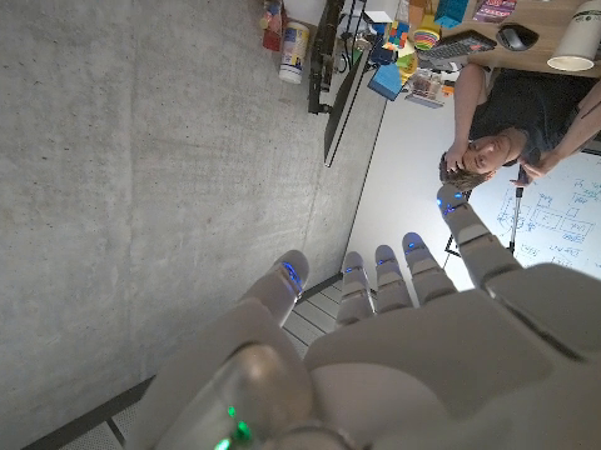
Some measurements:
nearer the camera? the point at (227, 299) or the point at (215, 129)
Options: the point at (227, 299) | the point at (215, 129)
Answer: the point at (215, 129)
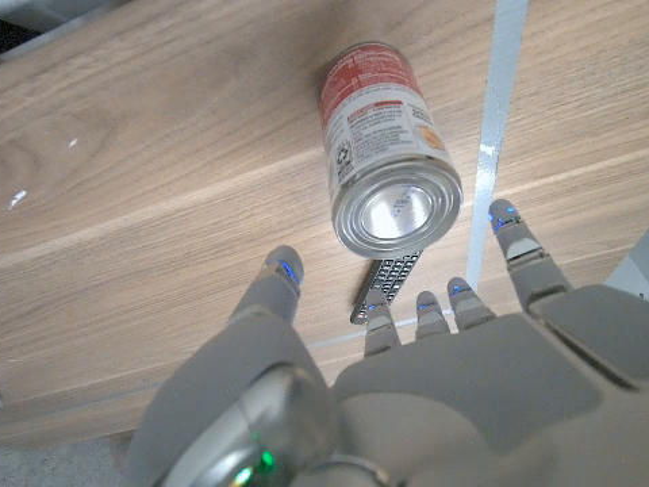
nearer the camera? the point at (226, 58) or the point at (406, 118)
Options: the point at (226, 58) | the point at (406, 118)
Answer: the point at (406, 118)
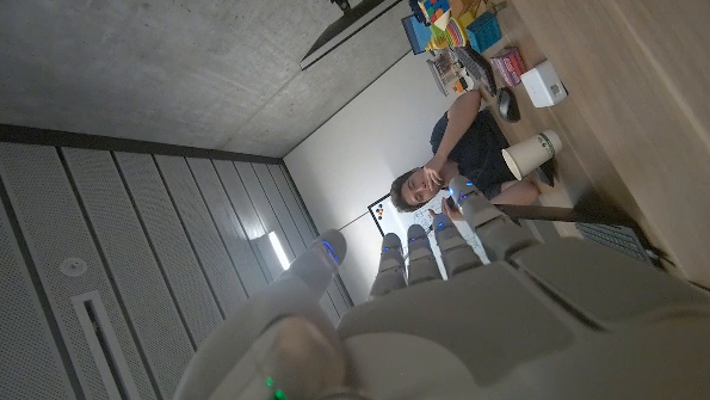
nearer the camera? the point at (153, 375) or the point at (357, 143)
Options: the point at (357, 143) | the point at (153, 375)
Answer: the point at (153, 375)
